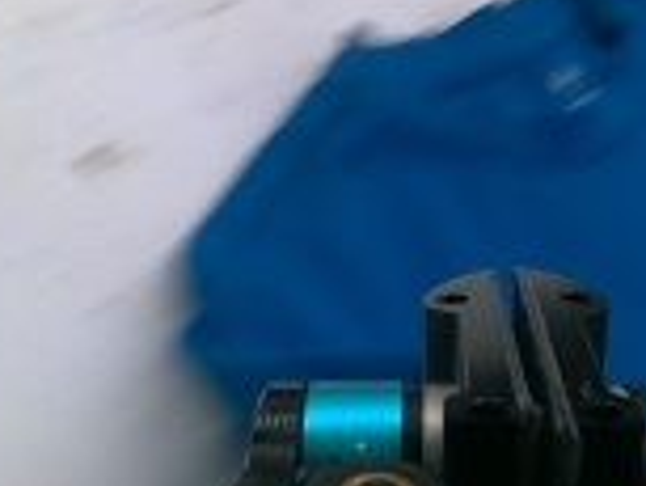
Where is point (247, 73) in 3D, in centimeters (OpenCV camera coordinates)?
(-2.0, -4.7, 26.9)

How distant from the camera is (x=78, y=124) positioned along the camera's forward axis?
237 mm

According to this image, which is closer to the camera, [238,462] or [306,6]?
[238,462]

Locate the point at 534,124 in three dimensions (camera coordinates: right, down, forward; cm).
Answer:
(6.6, -3.6, 28.3)

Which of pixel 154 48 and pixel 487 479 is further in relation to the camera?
pixel 154 48

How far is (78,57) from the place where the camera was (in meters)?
0.25

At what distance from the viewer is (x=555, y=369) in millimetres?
91

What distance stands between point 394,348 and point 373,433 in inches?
4.98

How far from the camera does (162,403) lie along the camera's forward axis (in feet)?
0.63

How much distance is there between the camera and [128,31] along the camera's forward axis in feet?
0.87

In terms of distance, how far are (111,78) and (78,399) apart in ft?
0.32

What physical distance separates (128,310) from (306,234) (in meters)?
0.05

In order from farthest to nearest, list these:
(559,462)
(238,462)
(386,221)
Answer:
(386,221)
(238,462)
(559,462)

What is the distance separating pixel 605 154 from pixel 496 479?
0.730 ft

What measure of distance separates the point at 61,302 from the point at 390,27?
0.512 ft

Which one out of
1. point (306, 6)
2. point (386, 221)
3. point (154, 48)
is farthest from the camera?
point (306, 6)

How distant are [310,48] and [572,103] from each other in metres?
0.09

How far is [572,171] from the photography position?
0.28m

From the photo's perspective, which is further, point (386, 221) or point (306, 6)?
point (306, 6)

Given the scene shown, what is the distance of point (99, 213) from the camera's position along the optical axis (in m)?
0.22

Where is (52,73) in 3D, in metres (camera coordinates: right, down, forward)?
(-0.068, -0.042, 0.246)

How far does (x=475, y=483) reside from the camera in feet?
0.28

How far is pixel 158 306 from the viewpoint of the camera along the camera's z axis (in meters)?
0.21
